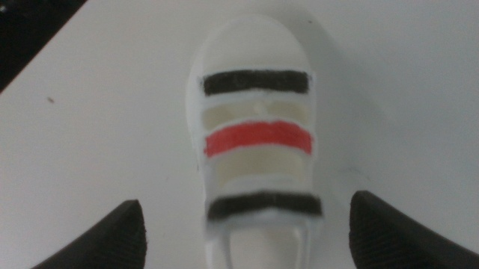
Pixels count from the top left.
Q: Robot, how far up or down in your own frame do you need to shift to line up with the shoe, in cm?
A: Up: 2.1 centimetres.
Q: Would moving the gripper 4.2 centimetres in its pointing direction leave it still before the shoe?
A: No.
